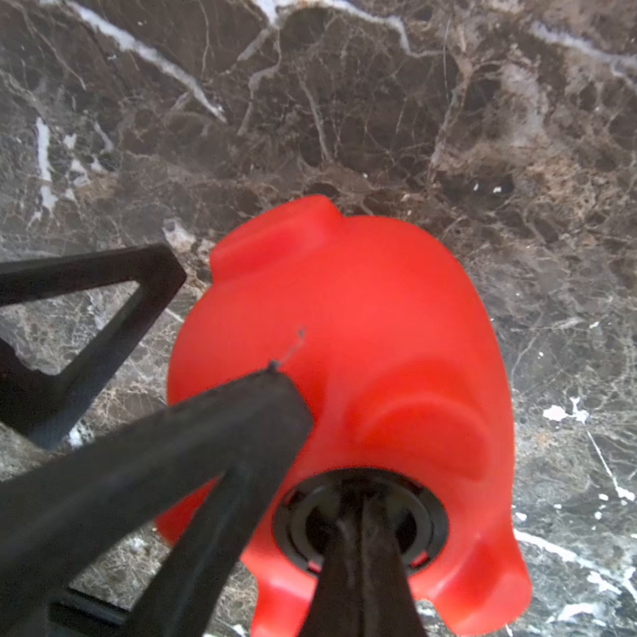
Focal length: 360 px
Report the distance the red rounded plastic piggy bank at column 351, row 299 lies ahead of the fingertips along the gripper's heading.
Approximately 0.8 cm.
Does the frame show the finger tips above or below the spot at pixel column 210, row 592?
Above.
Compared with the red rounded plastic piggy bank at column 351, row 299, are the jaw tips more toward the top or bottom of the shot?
Bottom.
